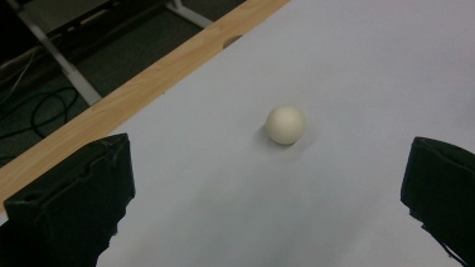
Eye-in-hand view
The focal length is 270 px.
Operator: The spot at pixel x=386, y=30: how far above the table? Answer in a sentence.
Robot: Its height is 0.000 m.
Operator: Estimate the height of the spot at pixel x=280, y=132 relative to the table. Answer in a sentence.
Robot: Its height is 0.027 m.
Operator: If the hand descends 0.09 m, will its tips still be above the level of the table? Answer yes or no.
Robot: yes
